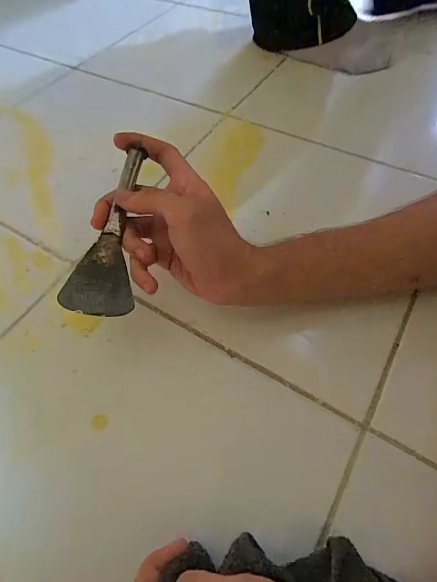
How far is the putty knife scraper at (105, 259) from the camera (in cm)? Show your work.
Endpoints: (131, 147), (117, 317)
True size ≈ 13.1 cm
Apparent size = √((131 − 117)² + (317 − 147)²) = 171 px
Focal length ≈ 340 px
Distance from the camera = focal length × true size / apparent size = 340 × 13.1 / 171 = 26.0 cm
